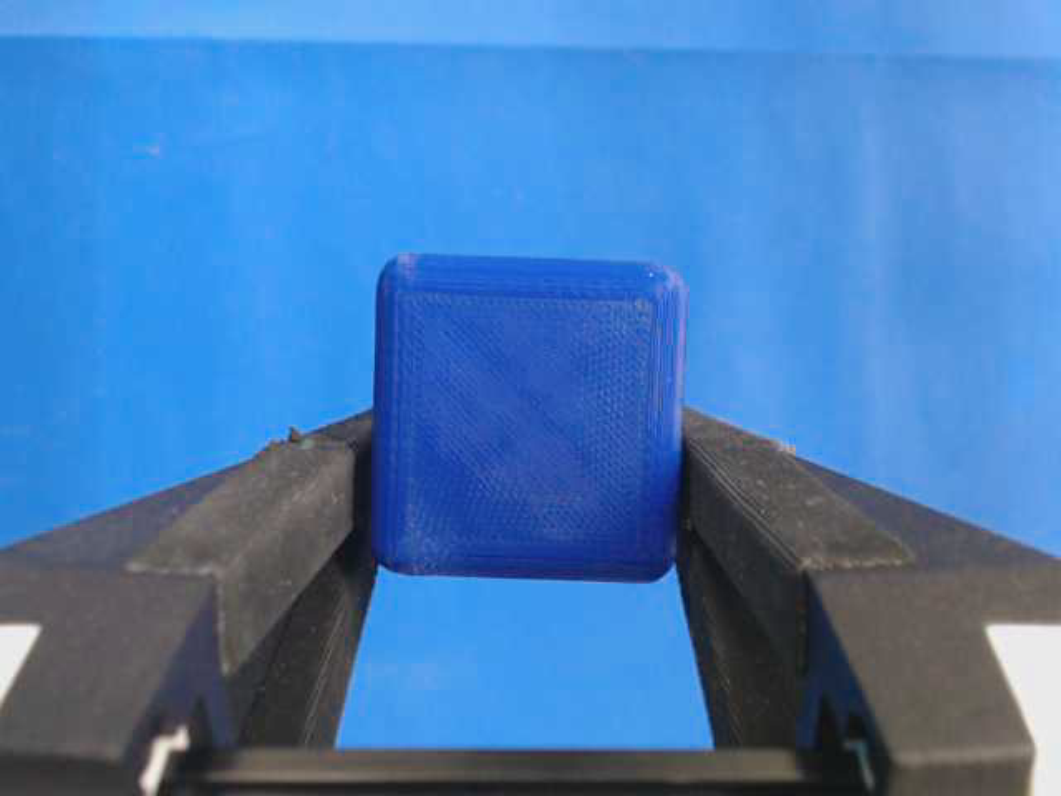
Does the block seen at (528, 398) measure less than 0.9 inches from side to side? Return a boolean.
False
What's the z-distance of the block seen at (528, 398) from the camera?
5.1 inches
